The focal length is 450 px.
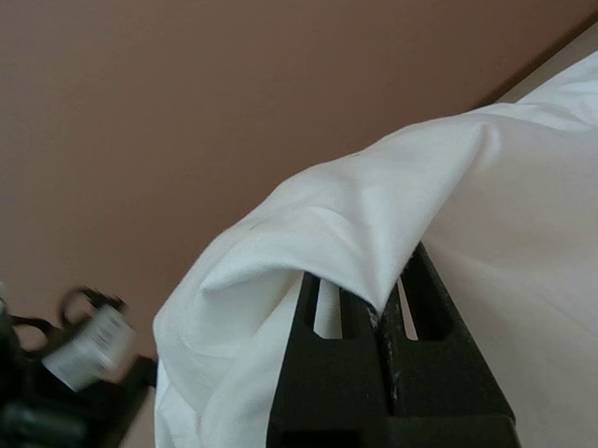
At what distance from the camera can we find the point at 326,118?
1.187m

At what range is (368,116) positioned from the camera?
124.9 centimetres

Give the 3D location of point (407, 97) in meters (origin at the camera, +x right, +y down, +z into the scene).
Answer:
(0.311, -0.365, 1.282)

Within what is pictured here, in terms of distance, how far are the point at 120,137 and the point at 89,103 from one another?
0.087 m

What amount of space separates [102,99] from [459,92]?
1011 millimetres

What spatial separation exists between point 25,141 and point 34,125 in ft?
0.115

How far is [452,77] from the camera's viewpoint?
1.321m

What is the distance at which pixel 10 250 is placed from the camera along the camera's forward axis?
987 millimetres

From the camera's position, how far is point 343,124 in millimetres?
1225

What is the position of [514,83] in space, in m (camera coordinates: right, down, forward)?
(0.738, -0.482, 1.505)

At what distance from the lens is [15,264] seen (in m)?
1.003

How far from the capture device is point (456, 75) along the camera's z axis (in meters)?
1.322

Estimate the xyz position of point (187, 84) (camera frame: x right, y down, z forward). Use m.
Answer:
(-0.239, -0.299, 0.988)

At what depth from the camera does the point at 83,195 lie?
1006 millimetres

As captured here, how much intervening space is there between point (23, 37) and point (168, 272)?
599mm

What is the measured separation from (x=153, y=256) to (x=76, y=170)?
0.278m

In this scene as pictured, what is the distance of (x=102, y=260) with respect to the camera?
43.07 inches

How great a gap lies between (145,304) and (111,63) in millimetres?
599
